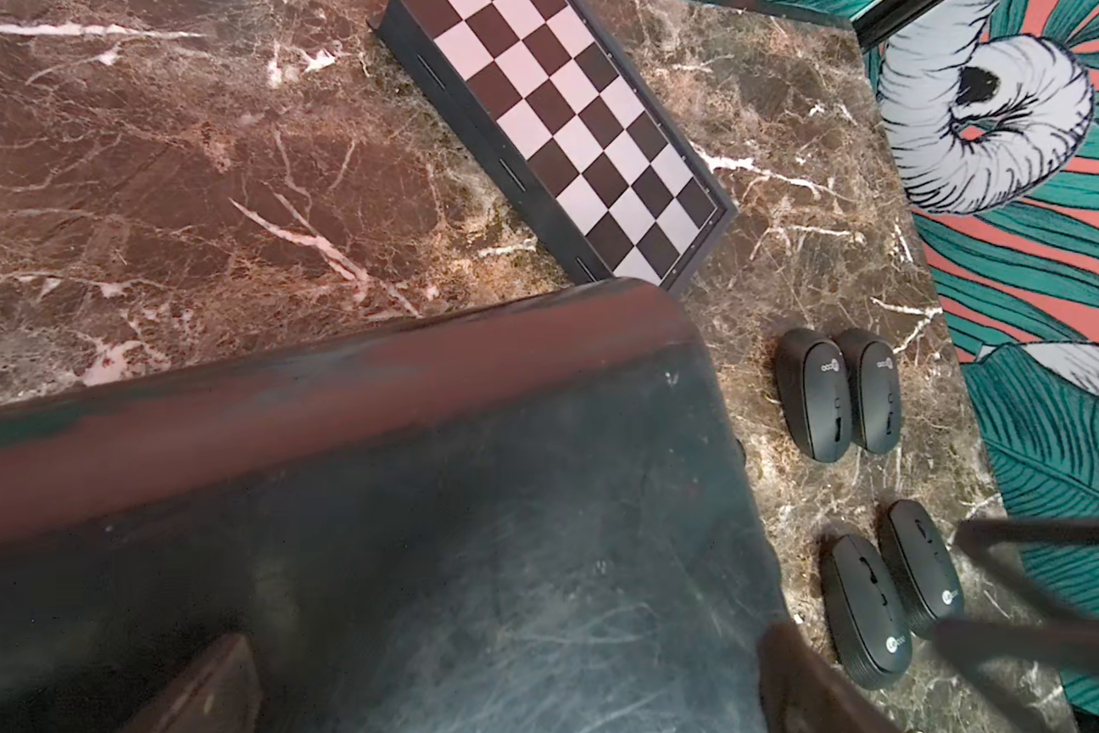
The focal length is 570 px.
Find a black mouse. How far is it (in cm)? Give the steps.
Location: (865, 611)
Edge pixels: (828, 620), (901, 601)
Apparent size = sqrt((901 - 828)^2 + (620 - 601)^2) = 75 px
True size ≈ 5.6 cm
Distance from the camera = focal length * true size / apparent size = 570 * 5.6 / 75 = 42.6 cm
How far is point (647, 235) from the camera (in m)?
0.37
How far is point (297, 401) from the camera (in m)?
0.12
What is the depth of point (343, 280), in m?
0.31
